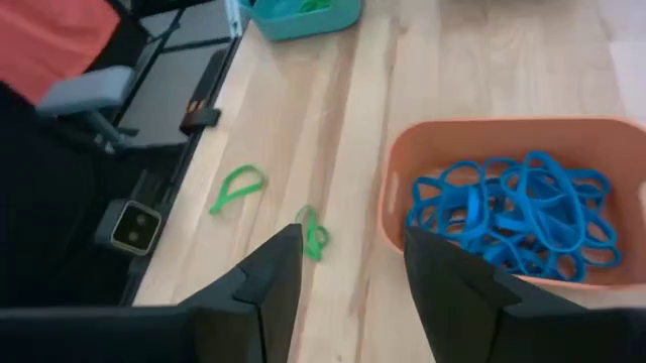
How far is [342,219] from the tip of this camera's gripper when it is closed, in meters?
0.181

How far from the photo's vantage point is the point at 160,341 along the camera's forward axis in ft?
0.116

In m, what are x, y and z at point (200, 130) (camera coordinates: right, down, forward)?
(-0.155, -0.066, 0.411)

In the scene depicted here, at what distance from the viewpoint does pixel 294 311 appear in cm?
8.9

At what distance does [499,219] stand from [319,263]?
0.465ft

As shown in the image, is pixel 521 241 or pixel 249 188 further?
pixel 249 188

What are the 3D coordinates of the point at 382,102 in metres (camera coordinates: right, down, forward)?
(0.060, -0.083, 0.339)

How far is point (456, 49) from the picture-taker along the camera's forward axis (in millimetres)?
339

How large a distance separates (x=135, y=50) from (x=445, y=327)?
261.0 centimetres

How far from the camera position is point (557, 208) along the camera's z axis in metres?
0.208

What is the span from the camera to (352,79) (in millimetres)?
369

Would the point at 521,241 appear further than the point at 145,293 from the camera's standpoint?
No

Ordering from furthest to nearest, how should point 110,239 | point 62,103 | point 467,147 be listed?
point 62,103 → point 110,239 → point 467,147

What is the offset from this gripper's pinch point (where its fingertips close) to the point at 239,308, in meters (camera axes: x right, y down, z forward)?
(-0.025, 0.003, -0.054)

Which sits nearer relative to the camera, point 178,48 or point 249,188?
point 249,188

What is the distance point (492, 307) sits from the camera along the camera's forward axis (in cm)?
6.1

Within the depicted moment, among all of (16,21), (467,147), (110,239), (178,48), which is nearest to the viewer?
(467,147)

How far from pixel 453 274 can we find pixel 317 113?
0.998 feet

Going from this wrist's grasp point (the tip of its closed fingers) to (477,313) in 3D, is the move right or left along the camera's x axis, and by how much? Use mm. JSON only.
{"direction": "right", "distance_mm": 21}

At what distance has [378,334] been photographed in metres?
0.237

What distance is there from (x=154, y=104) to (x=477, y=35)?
198.4cm

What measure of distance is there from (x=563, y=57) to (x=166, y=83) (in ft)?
6.994

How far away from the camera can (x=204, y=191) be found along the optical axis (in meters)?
0.361

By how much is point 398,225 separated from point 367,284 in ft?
0.175

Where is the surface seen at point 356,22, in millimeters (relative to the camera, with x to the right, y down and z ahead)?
(42, -203, 414)

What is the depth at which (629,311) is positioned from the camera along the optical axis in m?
0.038

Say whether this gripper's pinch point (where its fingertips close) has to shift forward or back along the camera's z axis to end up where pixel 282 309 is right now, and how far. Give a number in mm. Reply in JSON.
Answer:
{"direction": "back", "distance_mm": 35}
